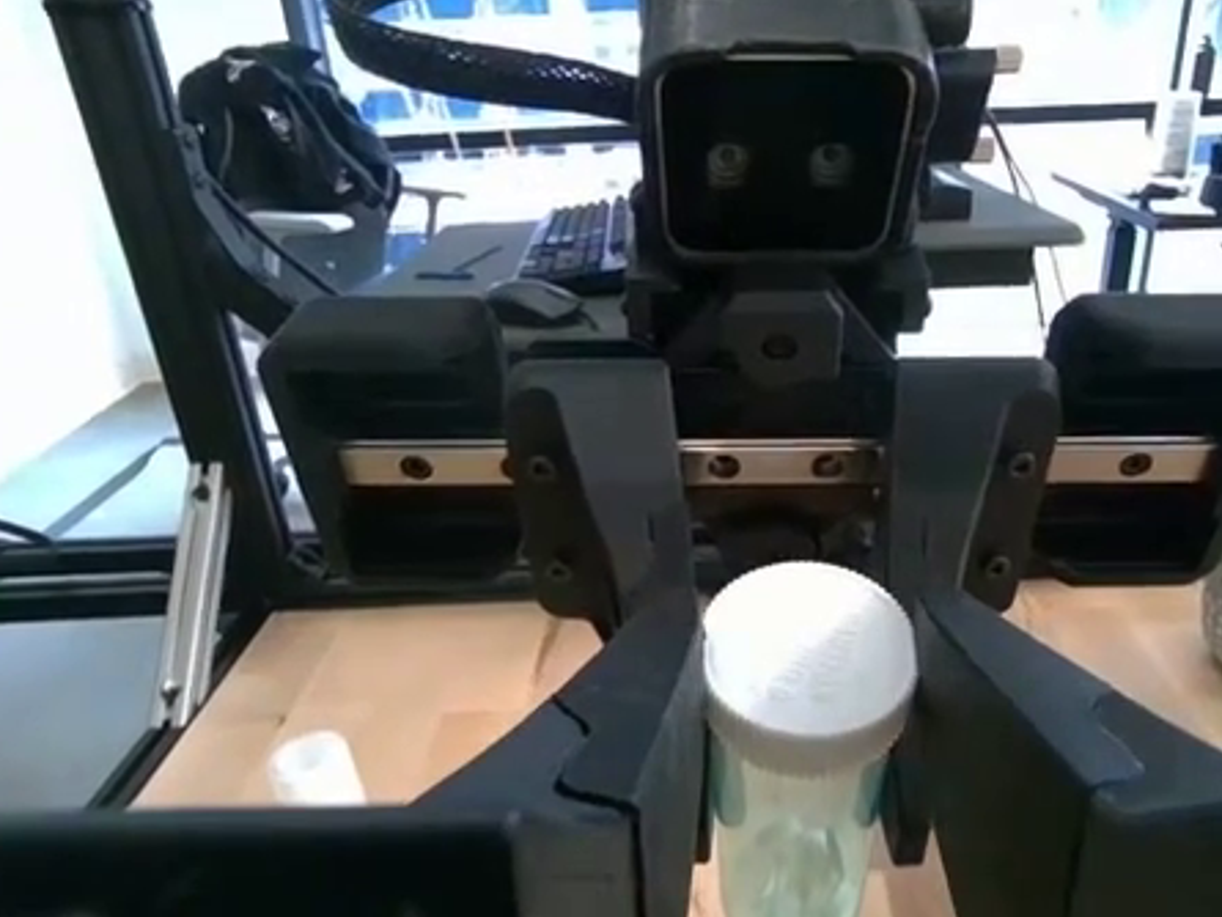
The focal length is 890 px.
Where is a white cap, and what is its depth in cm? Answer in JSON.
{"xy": [811, 668], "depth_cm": 9.4}
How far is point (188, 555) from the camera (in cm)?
51.2
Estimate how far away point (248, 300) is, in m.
0.495
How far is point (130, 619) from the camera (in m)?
0.578
